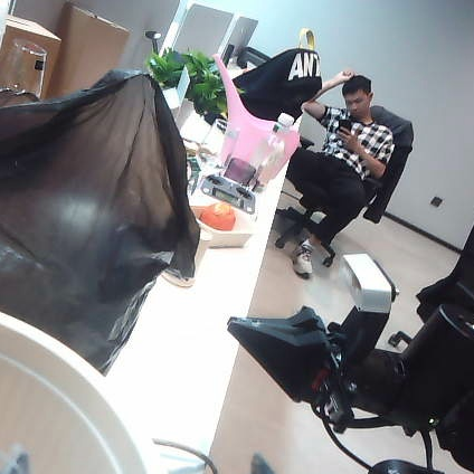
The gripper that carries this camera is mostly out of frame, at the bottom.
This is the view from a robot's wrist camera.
How far should the fingers shift up or down, in the wrist frame, to be in line with the peak near x=123, y=91?
Up by 1.7 cm

What is the projected distance from the fingertips to the peak near x=123, y=91 along the approach direction?
30.5 cm

How far is the peak near x=123, y=91 displaced sideways from the gripper fingers?
Left by 3.8 cm

